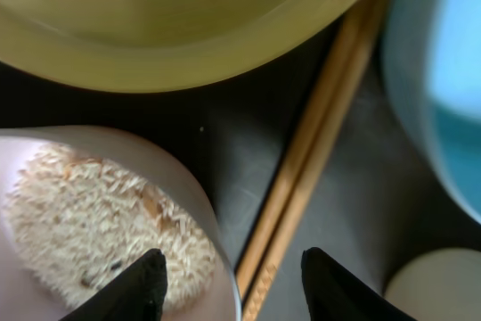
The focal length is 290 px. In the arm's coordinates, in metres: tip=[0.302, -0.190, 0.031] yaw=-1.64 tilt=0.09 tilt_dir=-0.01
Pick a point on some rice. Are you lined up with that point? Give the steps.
Rice: pixel (89, 215)
Where the gripper would land: (229, 206)
Gap right in the image ≈ -0.059 m
Gap up in the image ≈ 0.000 m
Image right, in the arm's axes = (cos(yaw), sin(yaw)) = (cos(-1.64), sin(-1.64)) = (-0.069, -0.998)
Image up, in the arm's axes = (-sin(yaw), cos(yaw)) = (0.998, -0.069)
Move = gap right × image right + gap up × image up = -0.059 × (-0.069, -0.998) + 0.000 × (0.998, -0.069) = (0.004, 0.059) m
Target = tip + move = (0.302, -0.190) + (0.004, 0.059) = (0.306, -0.131) m
Distance to move = √(0.004² + 0.059²) = 0.059 m
Lined up (within 0.02 m)? 0.059 ≥ 0.02, so no
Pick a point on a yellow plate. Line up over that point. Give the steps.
Yellow plate: pixel (126, 45)
Where the gripper would land: (229, 206)
Gap right in the image ≈ -0.037 m
Gap up in the image ≈ 0.068 m
Image right, in the arm's axes = (cos(yaw), sin(yaw)) = (cos(-1.64), sin(-1.64)) = (-0.069, -0.998)
Image up, in the arm's axes = (-sin(yaw), cos(yaw)) = (0.998, -0.069)
Move = gap right × image right + gap up × image up = -0.037 × (-0.069, -0.998) + 0.068 × (0.998, -0.069) = (0.070, 0.032) m
Target = tip + move = (0.302, -0.190) + (0.070, 0.032) = (0.372, -0.158) m
Distance to move = √(0.070² + 0.032²) = 0.077 m
Lined up before the move (within 0.02 m)? 0.077 ≥ 0.02, so no
